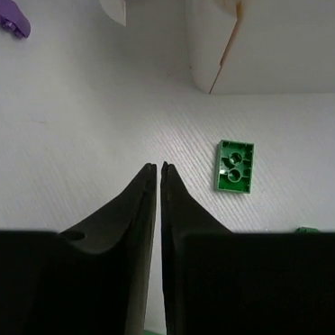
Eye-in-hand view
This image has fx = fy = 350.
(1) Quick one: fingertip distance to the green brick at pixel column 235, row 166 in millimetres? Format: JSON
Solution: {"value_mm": 201}
